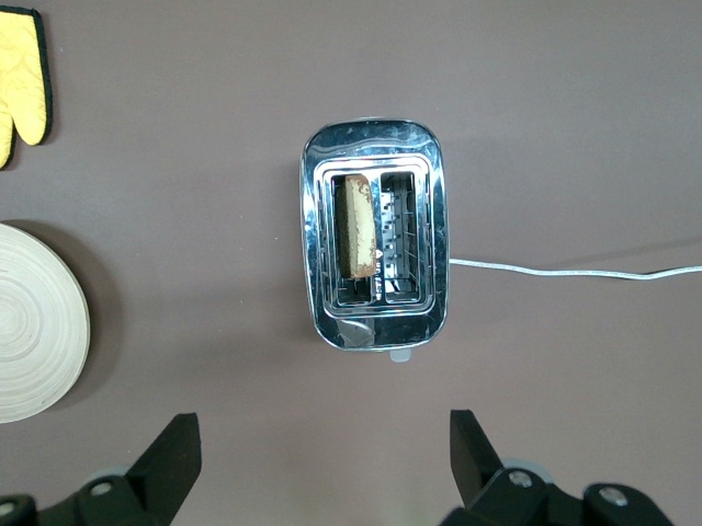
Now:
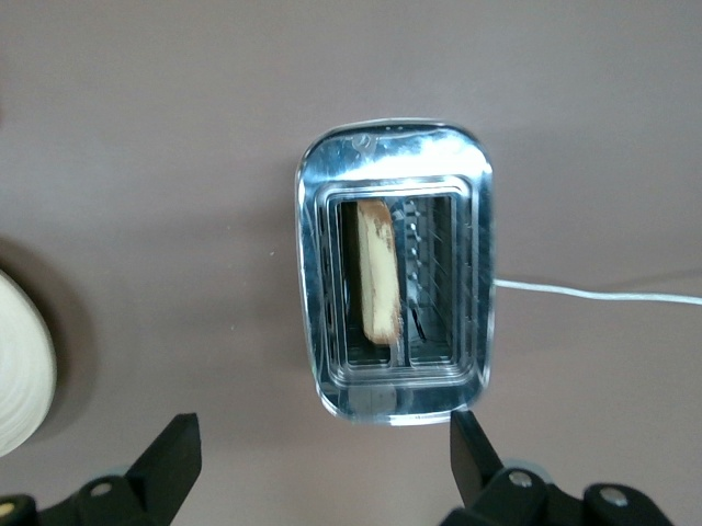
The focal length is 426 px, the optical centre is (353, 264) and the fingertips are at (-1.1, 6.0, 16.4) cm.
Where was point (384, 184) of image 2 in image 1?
[365, 163]
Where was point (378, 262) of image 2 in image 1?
[360, 209]
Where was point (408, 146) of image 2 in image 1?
[382, 135]
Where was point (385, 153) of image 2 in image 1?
[365, 140]
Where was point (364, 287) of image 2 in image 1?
[351, 237]
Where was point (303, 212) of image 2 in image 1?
[305, 182]
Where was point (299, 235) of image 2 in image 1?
[303, 199]
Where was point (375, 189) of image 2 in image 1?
[359, 166]
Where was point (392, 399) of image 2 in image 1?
[372, 330]
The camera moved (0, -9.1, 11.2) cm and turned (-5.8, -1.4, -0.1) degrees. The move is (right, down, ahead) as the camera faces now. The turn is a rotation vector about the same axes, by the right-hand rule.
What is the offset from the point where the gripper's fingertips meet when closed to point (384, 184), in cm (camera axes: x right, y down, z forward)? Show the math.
In image 1: (365, 163)
Lens distortion: small
Corrected for the turn = (365, 163) rotated by (5.8, 1.4, 0.1) degrees = (376, 116)
Shift in y = 116 − 184 = -68 px
Pixels from centre = 116 − 264 = -148 px
Depth = (focal length × move down − pixels from centre × move ahead) / shift = (426 × (-9.1) − (-148) × 11.2) / (-68) = (-3876.6 − (-1657.6)) / (-68) = -2219 / (-68) = 32.6 cm
Right of the camera = (x − centre x) × depth / focal length = (384 − 353) × 32.6 / 426 = 2.4 cm
Down from the camera = (y − centre y) × depth / focal length = (184 − 264) × 32.6 / 426 = -6.1 cm
From the fingertips = (right, down, depth) − fingertips = (2.4, -6.1, 32.6) − (-1.1, 6.0, 16.4) = (3.5, -12.1, 16.2) cm
If I closed now, would that point be between the fingertips? no
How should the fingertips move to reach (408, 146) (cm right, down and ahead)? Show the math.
In image 1: (382, 135)
Lens distortion: small
Corrected for the turn = (382, 135) rotated by (5.8, 1.4, 0.1) degrees = (394, 86)
Shift in y = 86 − 146 = -60 px
Pixels from centre = 86 − 264 = -178 px
Depth = (focal length × move down − pixels from centre × move ahead) / shift = (426 × (-9.1) − (-178) × 11.2) / (-60) = (-3876.6 − (-1993.6)) / (-60) = -1883 / (-60) = 31.4 cm
Right of the camera = (x − centre x) × depth / focal length = (408 − 353) × 31.4 / 426 = 4.1 cm
Down from the camera = (y − centre y) × depth / focal length = (146 − 264) × 31.4 / 426 = -8.7 cm
From the fingertips = (right, down, depth) − fingertips = (4.1, -8.7, 31.4) − (-1.1, 6.0, 16.4) = (5.2, -14.7, 15.0) cm
If I closed now, would that point be between the fingertips? no
